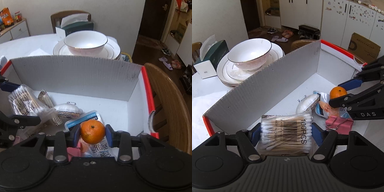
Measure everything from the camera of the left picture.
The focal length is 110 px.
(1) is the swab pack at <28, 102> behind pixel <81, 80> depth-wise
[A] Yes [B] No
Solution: B
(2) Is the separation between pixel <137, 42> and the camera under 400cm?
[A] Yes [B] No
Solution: A
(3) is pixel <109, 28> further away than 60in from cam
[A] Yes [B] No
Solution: B
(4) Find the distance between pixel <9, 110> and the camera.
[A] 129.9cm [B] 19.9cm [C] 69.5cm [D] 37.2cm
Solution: B
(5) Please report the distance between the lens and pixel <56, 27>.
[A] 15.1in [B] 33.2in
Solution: A
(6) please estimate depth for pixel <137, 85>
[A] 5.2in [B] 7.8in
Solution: B
